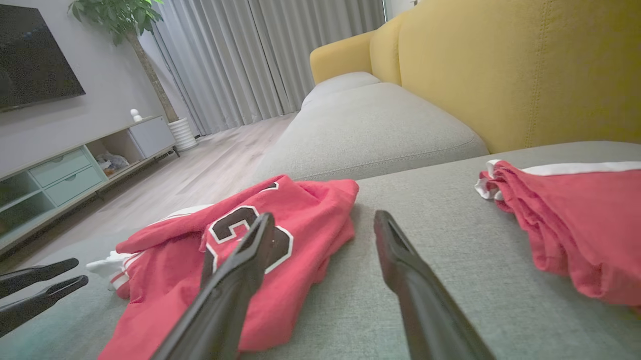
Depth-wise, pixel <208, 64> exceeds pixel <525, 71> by 287 cm.
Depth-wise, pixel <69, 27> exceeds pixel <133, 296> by 191 cm.
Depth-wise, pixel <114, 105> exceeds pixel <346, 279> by 227 cm.
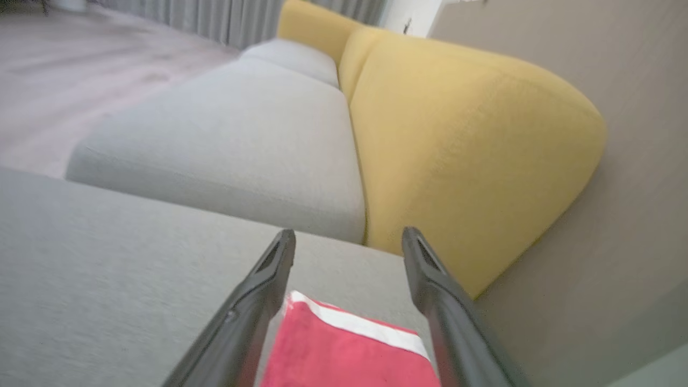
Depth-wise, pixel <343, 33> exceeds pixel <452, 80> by 174 cm.
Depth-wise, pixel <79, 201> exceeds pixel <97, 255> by 4 cm.
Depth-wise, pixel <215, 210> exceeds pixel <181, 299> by 23 cm.
